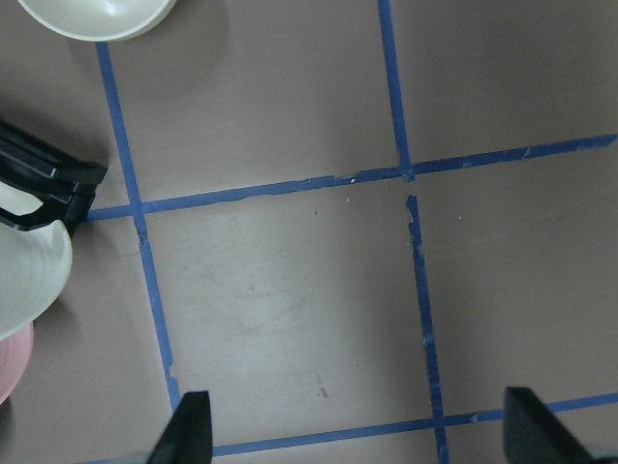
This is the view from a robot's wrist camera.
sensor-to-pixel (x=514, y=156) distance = 40.8 cm
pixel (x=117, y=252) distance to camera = 42.7 cm
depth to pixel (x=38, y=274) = 38.8 cm
